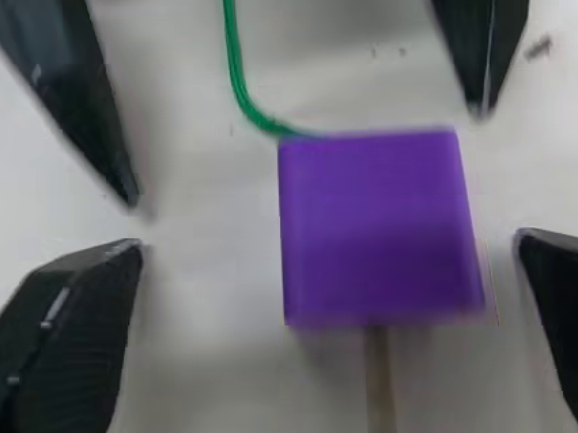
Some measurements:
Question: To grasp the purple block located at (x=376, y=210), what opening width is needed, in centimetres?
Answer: 3.0 cm

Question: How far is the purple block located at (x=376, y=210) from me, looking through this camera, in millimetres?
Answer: 85 mm

